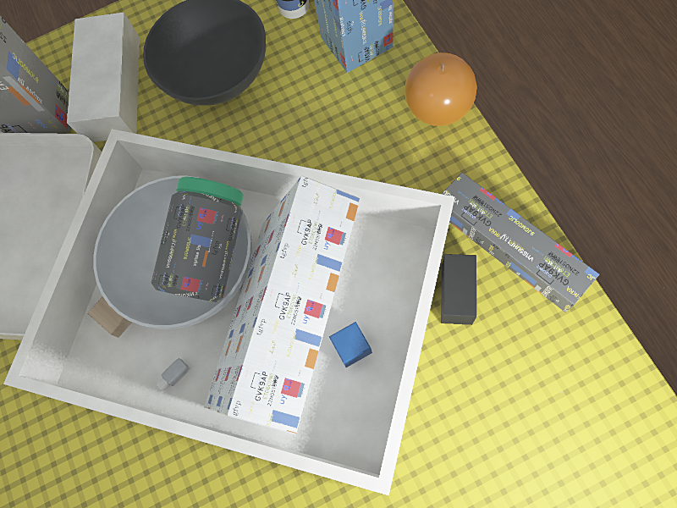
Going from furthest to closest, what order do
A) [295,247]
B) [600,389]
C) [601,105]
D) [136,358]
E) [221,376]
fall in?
[601,105]
[136,358]
[600,389]
[221,376]
[295,247]

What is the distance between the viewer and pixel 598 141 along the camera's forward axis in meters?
1.566

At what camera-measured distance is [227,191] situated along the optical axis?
59.4 cm

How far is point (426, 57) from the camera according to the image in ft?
2.242

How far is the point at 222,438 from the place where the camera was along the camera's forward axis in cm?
56.0

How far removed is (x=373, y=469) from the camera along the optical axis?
0.607 m

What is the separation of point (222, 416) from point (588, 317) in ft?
1.345

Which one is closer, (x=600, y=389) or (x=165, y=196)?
(x=600, y=389)

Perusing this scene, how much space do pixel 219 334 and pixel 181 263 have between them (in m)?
0.125

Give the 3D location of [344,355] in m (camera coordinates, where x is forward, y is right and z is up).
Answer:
(0.614, 0.006, -0.105)

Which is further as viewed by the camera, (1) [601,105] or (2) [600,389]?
(1) [601,105]

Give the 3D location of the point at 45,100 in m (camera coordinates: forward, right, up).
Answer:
(0.723, -0.359, 0.188)

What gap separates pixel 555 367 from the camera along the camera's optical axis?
0.625 meters

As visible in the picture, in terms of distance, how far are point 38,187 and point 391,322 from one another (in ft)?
1.574

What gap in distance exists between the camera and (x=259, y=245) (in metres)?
0.639

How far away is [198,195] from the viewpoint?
585mm

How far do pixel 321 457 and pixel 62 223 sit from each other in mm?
428
